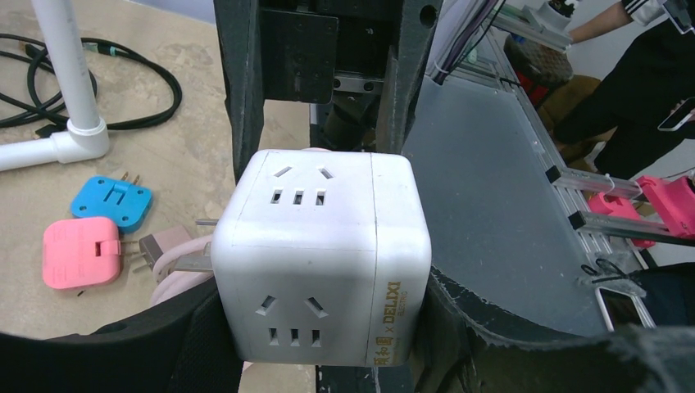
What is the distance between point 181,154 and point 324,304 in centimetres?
42.5

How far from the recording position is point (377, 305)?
0.096 m

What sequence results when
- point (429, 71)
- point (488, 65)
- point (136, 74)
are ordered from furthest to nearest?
point (488, 65) > point (429, 71) > point (136, 74)

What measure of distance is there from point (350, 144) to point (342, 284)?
444 millimetres

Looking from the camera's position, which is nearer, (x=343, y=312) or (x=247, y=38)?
(x=343, y=312)

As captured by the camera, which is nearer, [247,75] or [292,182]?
[292,182]

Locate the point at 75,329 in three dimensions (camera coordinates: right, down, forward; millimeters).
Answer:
(-247, 116, 309)

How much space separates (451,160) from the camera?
25.48 inches

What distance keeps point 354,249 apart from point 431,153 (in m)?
0.576

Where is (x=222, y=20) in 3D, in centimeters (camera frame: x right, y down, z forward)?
(-5.4, -7.4, 14.4)

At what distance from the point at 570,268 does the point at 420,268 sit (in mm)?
625

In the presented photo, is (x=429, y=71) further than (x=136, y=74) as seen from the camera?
Yes

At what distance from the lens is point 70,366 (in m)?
0.046

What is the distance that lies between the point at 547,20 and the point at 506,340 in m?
1.473

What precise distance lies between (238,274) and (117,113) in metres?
0.475

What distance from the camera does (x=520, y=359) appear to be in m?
0.053

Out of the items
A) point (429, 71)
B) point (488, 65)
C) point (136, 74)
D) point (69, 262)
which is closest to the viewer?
point (69, 262)

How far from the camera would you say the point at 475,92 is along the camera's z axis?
840 millimetres

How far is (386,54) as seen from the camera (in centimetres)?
18.5

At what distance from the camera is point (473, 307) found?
86 millimetres

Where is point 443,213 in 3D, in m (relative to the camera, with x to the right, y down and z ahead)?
(0.144, 0.022, 0.561)

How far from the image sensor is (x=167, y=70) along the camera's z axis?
0.509 meters

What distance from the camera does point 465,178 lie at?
0.632 meters
